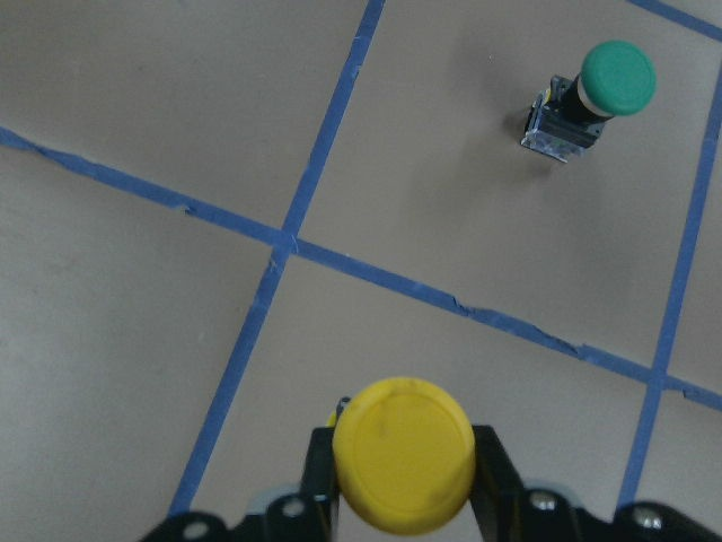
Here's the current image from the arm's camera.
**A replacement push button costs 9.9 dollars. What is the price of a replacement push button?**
9.9 dollars

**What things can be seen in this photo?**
Two round-topped buttons, blue tape lines, gripper fingers

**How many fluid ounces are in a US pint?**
There are 16 US fluid ounces in a US pint.

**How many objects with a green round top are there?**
There is one object with a green round top.

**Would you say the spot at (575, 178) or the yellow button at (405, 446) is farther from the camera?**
spot at (575, 178)

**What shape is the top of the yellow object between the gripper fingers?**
The top of the yellow object is round.

